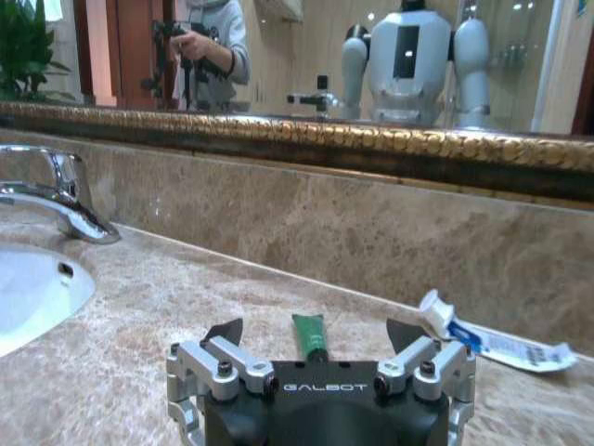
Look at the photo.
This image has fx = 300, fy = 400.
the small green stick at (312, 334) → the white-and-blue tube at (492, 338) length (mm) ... 220
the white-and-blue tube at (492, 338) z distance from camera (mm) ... 354
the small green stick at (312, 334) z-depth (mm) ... 309
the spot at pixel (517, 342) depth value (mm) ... 350
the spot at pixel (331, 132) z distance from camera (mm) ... 404
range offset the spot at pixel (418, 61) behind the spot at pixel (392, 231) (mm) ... 678
